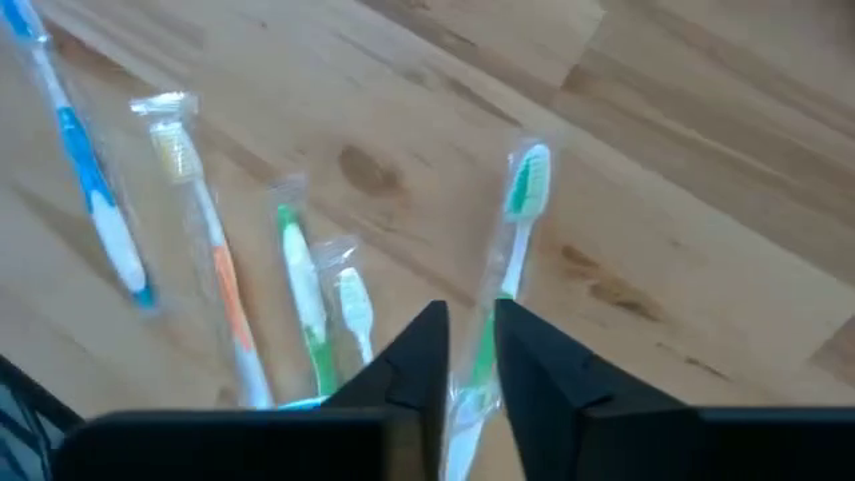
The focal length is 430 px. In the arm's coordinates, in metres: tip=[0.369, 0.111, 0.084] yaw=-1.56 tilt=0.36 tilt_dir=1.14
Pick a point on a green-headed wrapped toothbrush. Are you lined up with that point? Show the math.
Green-headed wrapped toothbrush: at (528, 190)
Spot straight below the gripper: (525, 243)
Error right in the image: about 0.000 m
Error up in the image: about 0.024 m
Image right, in the arm's axes = (cos(yaw), sin(yaw)) = (cos(-1.56), sin(-1.56)) = (0.011, -1.000)
Image up, in the arm's axes = (-sin(yaw), cos(yaw)) = (1.000, 0.011)
Move = error right * image right + error up * image up = 0.000 * (0.011, -1.000) + 0.024 * (1.000, 0.011) = (0.024, 0.000) m
Target = tip + move = (0.369, 0.111) + (0.024, 0.000) = (0.393, 0.111) m
Length of the move = sqrt(0.024^2 + 0.000^2) = 0.024 m
Lined up (within 0.02 m)? 0.024 >= 0.02, so no
